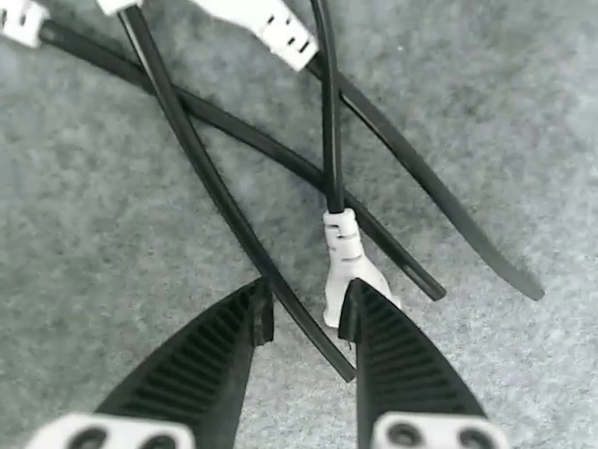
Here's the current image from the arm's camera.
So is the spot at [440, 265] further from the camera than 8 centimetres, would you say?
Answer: yes
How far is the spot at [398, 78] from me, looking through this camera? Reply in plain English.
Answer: Looks like 13 centimetres.
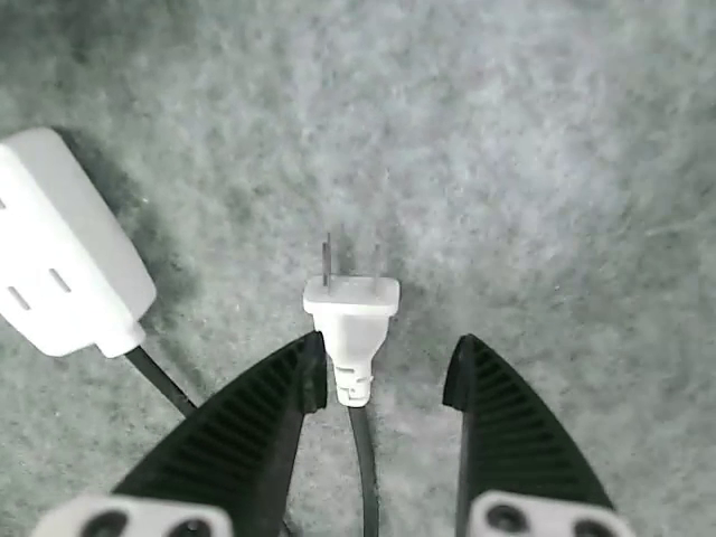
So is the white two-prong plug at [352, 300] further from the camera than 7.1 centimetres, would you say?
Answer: yes
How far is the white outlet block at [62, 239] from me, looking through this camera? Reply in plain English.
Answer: Looks like 12 centimetres.
